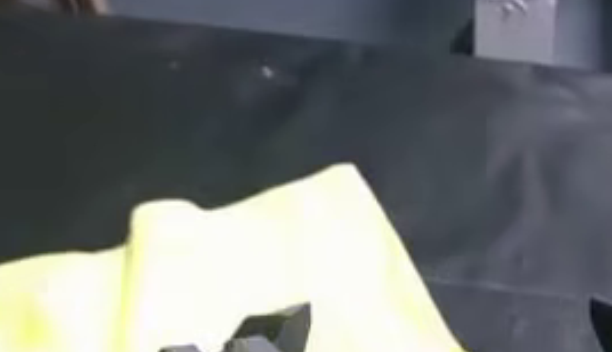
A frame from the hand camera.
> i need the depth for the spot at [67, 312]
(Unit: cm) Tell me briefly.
Somewhere near 27.5 centimeters.
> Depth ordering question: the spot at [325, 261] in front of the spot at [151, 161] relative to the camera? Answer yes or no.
yes
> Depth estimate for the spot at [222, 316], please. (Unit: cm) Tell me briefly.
27.6 centimeters from the camera.
